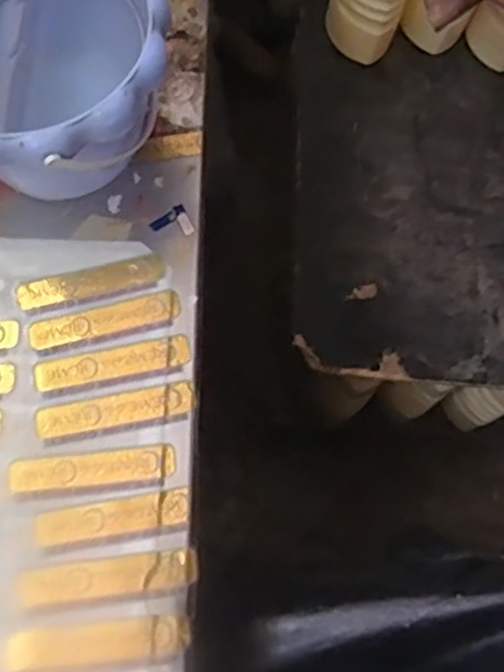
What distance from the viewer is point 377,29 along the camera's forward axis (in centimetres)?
74.6

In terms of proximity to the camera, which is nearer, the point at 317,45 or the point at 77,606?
the point at 77,606

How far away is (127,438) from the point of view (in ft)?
1.392

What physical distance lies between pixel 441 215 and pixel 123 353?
0.439m

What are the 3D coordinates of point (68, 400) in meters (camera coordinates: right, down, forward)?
(-0.109, 0.038, 0.429)

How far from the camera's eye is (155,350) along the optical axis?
43.8cm

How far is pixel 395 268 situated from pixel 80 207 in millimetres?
374

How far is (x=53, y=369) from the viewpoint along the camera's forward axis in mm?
434

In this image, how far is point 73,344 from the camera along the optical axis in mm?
440

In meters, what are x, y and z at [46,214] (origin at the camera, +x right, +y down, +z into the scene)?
(-0.138, -0.081, 0.465)

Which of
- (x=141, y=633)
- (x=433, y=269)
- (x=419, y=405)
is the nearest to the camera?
(x=141, y=633)

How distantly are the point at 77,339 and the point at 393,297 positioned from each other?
37.8 cm

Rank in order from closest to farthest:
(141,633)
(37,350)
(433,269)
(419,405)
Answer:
(141,633), (37,350), (433,269), (419,405)

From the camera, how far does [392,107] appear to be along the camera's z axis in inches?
30.47

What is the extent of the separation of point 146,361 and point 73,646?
0.505ft

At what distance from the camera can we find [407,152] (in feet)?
2.552

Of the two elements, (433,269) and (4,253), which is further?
(433,269)

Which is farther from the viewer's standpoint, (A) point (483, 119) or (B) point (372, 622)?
(A) point (483, 119)

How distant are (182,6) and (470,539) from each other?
81.9 centimetres

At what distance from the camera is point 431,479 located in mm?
1043

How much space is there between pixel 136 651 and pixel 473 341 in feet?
1.486

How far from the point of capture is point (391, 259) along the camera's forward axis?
0.737m

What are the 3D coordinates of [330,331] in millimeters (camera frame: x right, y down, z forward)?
(76, -6, 717)
